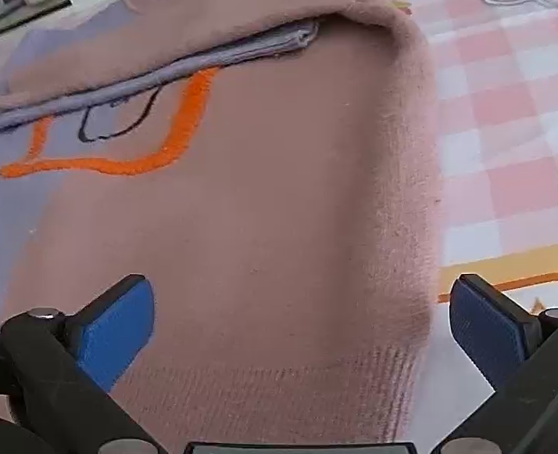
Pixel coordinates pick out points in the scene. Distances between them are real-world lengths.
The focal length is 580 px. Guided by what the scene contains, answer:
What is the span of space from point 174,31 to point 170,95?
71 millimetres

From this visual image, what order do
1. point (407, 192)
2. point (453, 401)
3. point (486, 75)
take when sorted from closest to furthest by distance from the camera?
point (453, 401), point (407, 192), point (486, 75)

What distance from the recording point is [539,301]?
0.164 m

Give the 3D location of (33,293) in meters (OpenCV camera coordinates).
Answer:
(-0.104, 0.030, 0.232)

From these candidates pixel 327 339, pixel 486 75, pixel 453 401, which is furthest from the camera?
pixel 486 75

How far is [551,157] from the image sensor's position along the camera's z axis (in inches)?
7.94

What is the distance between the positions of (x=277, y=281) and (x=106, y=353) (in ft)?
0.337

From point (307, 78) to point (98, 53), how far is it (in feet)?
0.624

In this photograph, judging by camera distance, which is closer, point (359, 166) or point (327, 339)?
point (327, 339)

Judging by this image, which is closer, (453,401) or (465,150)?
(453,401)

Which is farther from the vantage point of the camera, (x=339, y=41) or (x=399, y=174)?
(x=339, y=41)

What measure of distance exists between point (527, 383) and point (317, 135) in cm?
19.3

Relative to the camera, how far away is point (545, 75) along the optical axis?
0.236m

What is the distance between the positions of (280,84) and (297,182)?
0.086 metres

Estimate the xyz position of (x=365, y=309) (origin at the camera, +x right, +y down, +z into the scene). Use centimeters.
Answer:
(2.6, 2.5, 17.5)

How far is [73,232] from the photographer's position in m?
0.249

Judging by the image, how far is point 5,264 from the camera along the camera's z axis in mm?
256

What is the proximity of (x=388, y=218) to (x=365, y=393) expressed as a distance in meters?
0.062

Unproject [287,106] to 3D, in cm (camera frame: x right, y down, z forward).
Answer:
(0.4, -5.8, 28.2)

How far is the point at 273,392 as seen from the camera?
17.0 cm

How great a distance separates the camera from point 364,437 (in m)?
0.147

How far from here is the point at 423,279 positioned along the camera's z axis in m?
0.175

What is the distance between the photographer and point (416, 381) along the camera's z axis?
0.157 m
